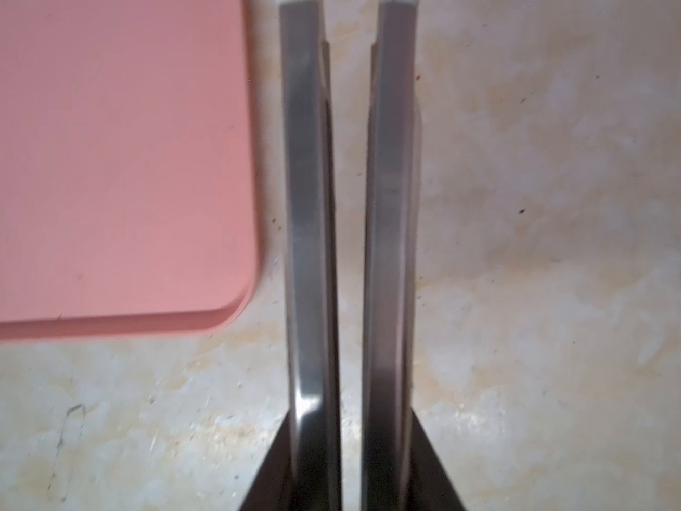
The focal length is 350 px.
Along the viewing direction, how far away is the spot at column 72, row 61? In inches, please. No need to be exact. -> 8 inches
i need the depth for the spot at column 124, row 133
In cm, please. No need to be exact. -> 20 centimeters
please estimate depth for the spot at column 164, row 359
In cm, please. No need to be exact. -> 21 centimeters
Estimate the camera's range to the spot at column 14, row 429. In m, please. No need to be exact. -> 0.22 meters
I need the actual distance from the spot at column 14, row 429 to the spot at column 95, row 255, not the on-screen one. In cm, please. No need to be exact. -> 11 centimeters
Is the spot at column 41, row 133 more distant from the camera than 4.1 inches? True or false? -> True
